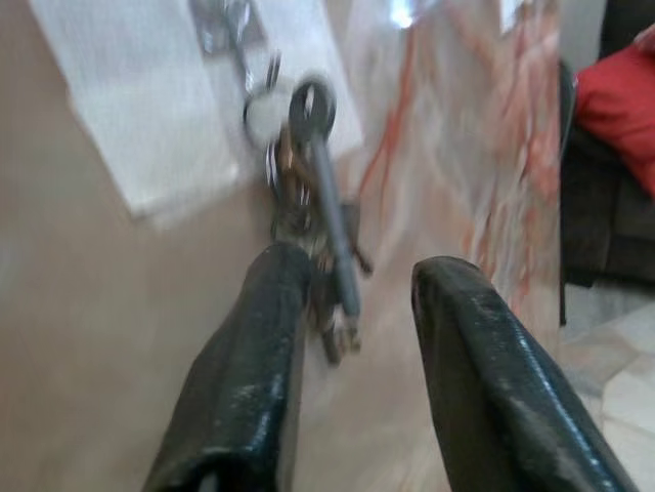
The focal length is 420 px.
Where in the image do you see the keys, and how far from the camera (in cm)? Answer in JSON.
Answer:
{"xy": [323, 192], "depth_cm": 11.9}

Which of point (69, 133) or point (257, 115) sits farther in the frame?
point (257, 115)

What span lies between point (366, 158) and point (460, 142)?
0.341 feet

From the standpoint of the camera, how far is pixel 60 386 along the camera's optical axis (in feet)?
0.285

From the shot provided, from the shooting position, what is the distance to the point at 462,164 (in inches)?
9.97

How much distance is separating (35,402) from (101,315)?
2.1cm

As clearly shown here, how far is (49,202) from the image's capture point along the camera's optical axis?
8.2 cm

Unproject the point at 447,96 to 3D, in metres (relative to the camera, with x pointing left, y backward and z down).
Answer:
(-0.065, -0.227, -0.082)

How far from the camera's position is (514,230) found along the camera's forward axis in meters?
0.367

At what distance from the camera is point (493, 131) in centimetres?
29.7

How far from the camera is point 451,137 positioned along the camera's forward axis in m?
0.237

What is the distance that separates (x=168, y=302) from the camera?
0.104 m

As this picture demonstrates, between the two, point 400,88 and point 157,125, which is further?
point 400,88

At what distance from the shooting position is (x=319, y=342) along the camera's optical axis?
0.498 ft

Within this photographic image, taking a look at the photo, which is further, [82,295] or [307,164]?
[307,164]

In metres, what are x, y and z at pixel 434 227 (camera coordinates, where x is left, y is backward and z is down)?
(-0.057, -0.228, -0.010)

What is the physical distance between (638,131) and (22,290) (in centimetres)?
111.0

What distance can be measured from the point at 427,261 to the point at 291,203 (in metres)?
0.044
